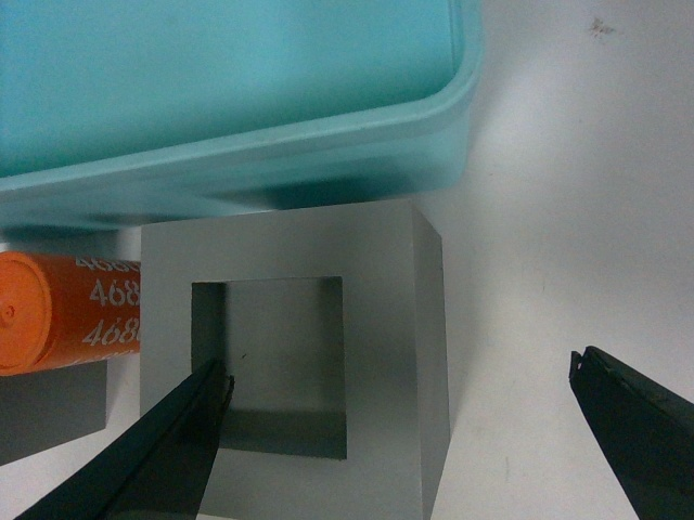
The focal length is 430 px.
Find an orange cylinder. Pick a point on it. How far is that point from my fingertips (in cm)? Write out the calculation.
Where the fingertips would meet: at (381, 362), depth ≈ 10.0 cm
Orange cylinder: at (68, 308), depth ≈ 16.0 cm
Ahead = object depth − fingertip depth = 16.0 − 10.0 = 6.0 cm
Right of the fingertips ≈ -11.2 cm
Down from the fingertips ≈ -0.6 cm
Total distance = √(ahead² + right² + down²) = √(6.0² + (-11.2)² + (-0.6)²) = 12.7 cm
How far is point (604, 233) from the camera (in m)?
0.178
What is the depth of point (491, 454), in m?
0.185
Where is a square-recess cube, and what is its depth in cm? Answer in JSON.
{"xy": [317, 302], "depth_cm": 13.4}
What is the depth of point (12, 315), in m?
0.163
